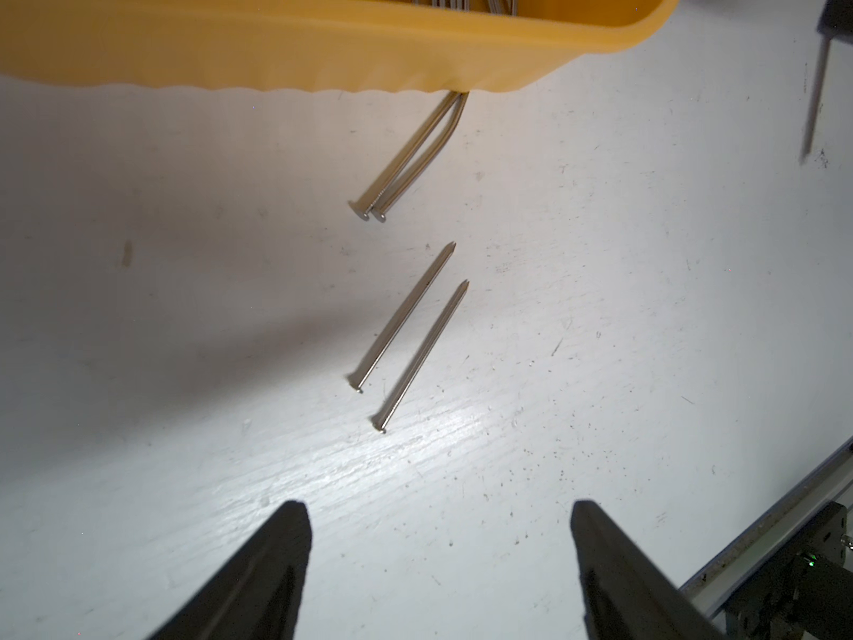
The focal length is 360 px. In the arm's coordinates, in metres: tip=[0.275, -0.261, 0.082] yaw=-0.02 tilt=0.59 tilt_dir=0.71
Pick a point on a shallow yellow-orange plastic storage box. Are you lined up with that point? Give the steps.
Shallow yellow-orange plastic storage box: at (433, 36)
Going straight down, the gripper lands at: (372, 423)
Offset right in the image ≈ 0.000 m
Offset up in the image ≈ 0.115 m
Image right, in the arm's axes = (cos(yaw), sin(yaw)) = (cos(-0.02), sin(-0.02)) = (1.000, -0.020)
Image up, in the arm's axes = (-sin(yaw), cos(yaw)) = (0.020, 1.000)
Move = offset right * image right + offset up * image up = 0.000 * (1.000, -0.020) + 0.115 * (0.020, 1.000) = (0.002, 0.115) m
New position = tip + move = (0.275, -0.261) + (0.002, 0.115) = (0.277, -0.146) m
Length of the move = sqrt(0.002^2 + 0.115^2) = 0.115 m
Lined up (within 0.02 m)? 0.115 >= 0.02, so no
